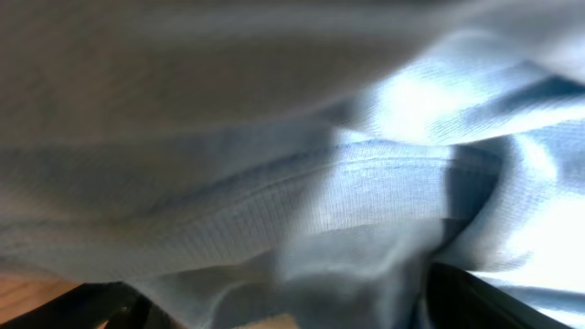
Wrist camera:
- How far is the cloth @ (267, 151) from my fingertips (mm)?
- It's 42 mm.
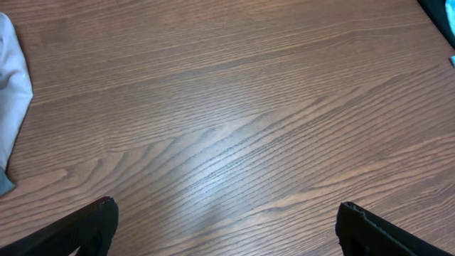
- How far is the cloth @ (16, 94) from my fingertips (mm)?
- It's 318 mm.
